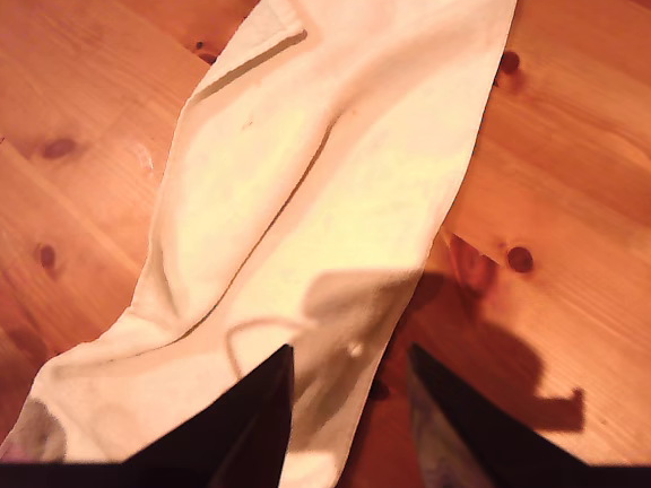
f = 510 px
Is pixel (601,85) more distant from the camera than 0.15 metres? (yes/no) Yes
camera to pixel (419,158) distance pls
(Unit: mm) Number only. 322
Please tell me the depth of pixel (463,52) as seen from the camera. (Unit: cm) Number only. 33.5
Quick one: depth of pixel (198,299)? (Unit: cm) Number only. 33.0
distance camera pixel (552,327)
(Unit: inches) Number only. 10.9
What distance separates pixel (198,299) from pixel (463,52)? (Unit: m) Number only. 0.234
